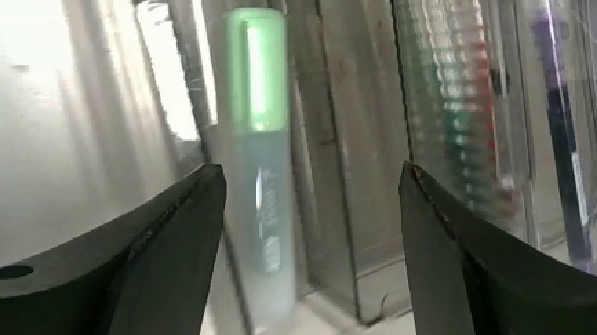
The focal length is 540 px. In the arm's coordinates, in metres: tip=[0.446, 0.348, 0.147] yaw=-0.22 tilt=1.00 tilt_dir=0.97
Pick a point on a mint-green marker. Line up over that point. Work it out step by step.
Mint-green marker: pixel (258, 116)
Where the gripper would land: (243, 163)
Gap right in the image: about 0.004 m
Gap up in the image: about 0.017 m
Image right, in the arm's axes = (cos(yaw), sin(yaw)) = (cos(-0.22), sin(-0.22)) = (0.976, -0.218)
Image up, in the arm's axes = (-sin(yaw), cos(yaw)) = (0.218, 0.976)
Move = gap right * image right + gap up * image up = 0.004 * (0.976, -0.218) + 0.017 * (0.218, 0.976) = (0.008, 0.016) m
New position = tip + move = (0.446, 0.348) + (0.008, 0.016) = (0.454, 0.364) m
Length of the move = sqrt(0.008^2 + 0.016^2) = 0.018 m
Lined up already (within 0.02 m)? 0.018 < 0.02, so yes
